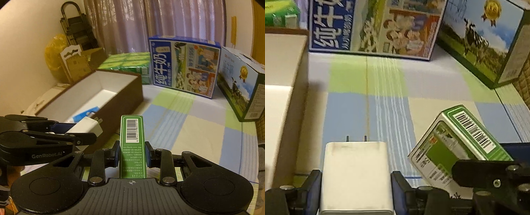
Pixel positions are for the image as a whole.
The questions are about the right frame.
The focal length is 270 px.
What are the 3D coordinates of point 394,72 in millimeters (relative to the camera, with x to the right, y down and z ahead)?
(-6, -70, 527)

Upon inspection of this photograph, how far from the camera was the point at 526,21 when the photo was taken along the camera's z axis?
1.530ft

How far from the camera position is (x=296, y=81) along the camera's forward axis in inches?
11.09

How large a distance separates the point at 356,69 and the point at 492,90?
300 millimetres

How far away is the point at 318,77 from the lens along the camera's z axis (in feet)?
1.517

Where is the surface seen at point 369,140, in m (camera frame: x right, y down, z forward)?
(-0.041, 0.048, 0.385)

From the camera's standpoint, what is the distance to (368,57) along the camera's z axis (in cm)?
54.5

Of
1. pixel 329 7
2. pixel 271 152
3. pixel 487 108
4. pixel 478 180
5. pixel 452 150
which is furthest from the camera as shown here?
pixel 487 108

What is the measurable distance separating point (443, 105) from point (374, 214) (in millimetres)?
377

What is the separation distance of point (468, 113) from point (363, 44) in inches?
15.04

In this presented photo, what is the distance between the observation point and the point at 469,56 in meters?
0.587

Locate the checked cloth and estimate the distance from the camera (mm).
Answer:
(386, 99), 459 mm

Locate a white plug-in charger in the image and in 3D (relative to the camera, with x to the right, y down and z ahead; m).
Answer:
(355, 181), at (-0.022, 0.039, 0.136)

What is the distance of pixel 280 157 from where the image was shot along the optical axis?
0.211 meters

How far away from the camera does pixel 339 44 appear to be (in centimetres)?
51.7

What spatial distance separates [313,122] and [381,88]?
0.485ft

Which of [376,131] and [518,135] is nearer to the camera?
[376,131]

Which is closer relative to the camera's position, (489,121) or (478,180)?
(478,180)

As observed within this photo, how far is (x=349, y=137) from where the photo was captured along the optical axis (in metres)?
0.379
